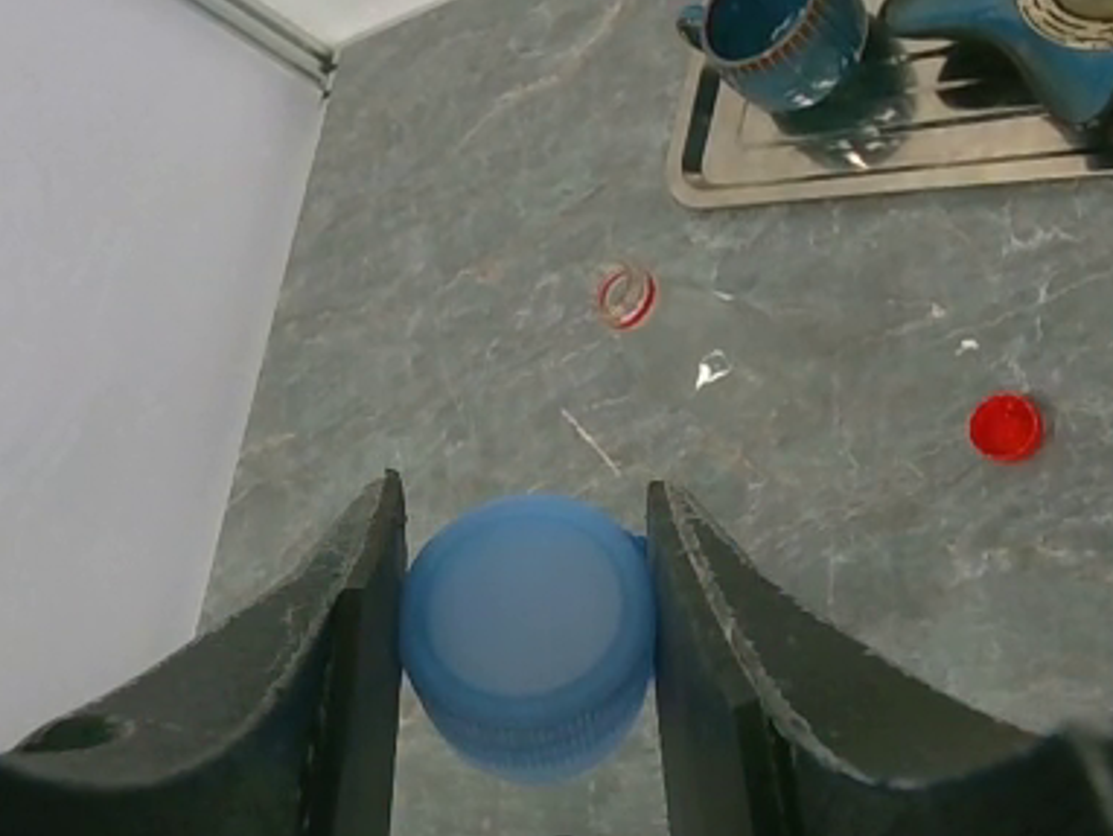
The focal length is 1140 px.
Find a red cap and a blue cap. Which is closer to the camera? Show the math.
Red cap: at (1006, 423), depth ≈ 51.1 cm
Blue cap: at (528, 598), depth ≈ 13.3 cm
Compare the depths: 13.3 < 51.1
Closer: blue cap
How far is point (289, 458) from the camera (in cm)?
88.0
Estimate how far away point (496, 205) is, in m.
0.817
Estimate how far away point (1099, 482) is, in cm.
48.3
